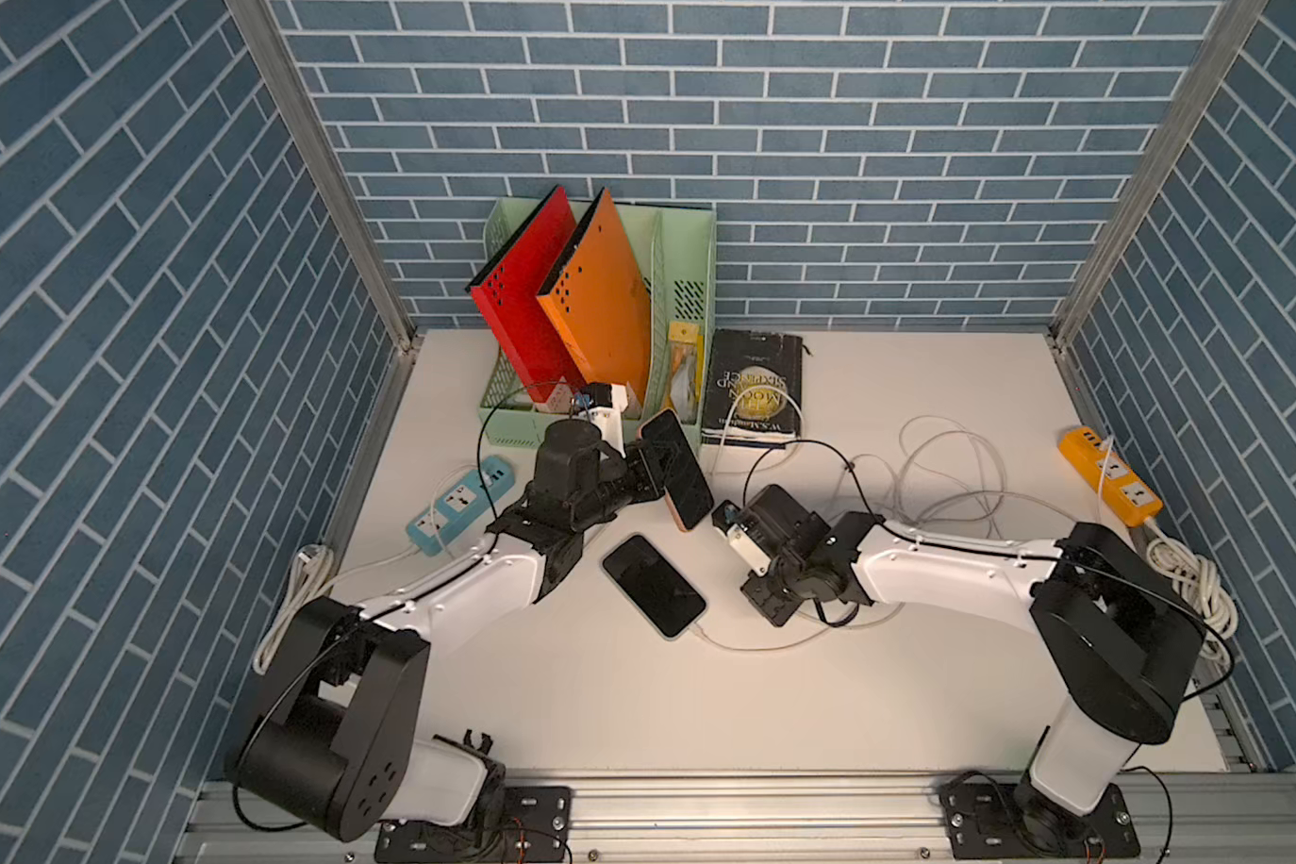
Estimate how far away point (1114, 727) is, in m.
0.492
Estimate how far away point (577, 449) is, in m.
0.672
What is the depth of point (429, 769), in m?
0.557
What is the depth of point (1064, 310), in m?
1.238
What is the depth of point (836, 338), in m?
1.251
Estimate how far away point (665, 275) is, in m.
1.111
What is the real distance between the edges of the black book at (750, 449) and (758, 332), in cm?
23.0
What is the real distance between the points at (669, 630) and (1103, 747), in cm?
48.8
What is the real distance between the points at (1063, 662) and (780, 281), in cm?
80.5
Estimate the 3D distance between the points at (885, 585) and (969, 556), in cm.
8.5
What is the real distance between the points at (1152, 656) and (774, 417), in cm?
65.2
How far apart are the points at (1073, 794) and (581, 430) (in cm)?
56.1
